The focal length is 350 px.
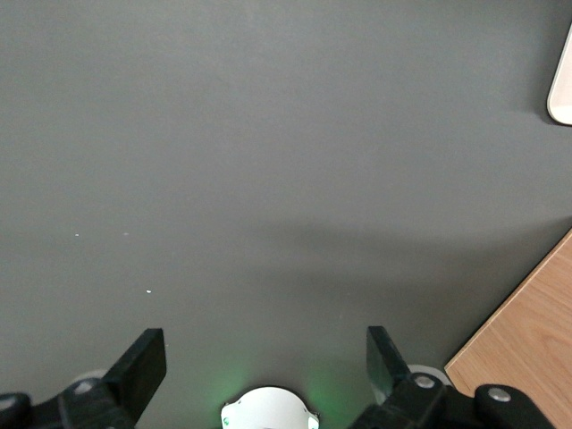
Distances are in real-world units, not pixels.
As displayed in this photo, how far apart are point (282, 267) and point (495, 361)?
0.364 meters

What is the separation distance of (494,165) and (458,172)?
5.5 centimetres

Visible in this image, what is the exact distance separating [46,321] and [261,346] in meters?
0.389

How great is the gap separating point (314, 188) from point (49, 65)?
42.4 centimetres

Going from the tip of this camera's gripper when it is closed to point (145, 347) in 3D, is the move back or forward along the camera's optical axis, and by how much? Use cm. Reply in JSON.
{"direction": "back", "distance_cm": 3.5}

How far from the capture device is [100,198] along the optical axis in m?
0.553

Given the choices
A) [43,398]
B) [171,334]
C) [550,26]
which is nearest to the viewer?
[550,26]

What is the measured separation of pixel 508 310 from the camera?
57.0 centimetres

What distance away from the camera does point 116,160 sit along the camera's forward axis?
0.535 meters

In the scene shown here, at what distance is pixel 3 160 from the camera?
536 mm

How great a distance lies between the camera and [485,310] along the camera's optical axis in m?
0.607

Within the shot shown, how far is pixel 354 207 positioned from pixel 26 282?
575 millimetres

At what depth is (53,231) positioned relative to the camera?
569mm

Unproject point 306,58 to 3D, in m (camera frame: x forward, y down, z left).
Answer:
(0.492, -0.229, -0.025)

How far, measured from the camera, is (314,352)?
0.635 m

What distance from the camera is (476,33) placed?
481 mm

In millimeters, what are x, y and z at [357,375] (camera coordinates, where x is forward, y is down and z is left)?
(649, 295, -129)

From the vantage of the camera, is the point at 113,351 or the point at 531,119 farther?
the point at 113,351

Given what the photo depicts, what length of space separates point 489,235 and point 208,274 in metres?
0.472

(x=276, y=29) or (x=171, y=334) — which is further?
(x=171, y=334)

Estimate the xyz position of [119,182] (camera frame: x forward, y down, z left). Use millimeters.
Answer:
(545, -58, 267)

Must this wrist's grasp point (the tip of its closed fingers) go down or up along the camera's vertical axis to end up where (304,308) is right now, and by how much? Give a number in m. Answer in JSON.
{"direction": "down", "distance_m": 0.105}

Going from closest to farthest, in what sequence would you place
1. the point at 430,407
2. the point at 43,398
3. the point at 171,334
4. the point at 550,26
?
the point at 430,407
the point at 550,26
the point at 171,334
the point at 43,398

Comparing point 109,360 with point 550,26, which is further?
point 109,360

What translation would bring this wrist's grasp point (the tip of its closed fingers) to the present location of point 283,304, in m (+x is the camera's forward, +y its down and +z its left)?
(0.443, 0.097, -0.004)

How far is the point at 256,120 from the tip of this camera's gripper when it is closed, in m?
0.408

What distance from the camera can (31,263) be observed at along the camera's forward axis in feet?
1.919
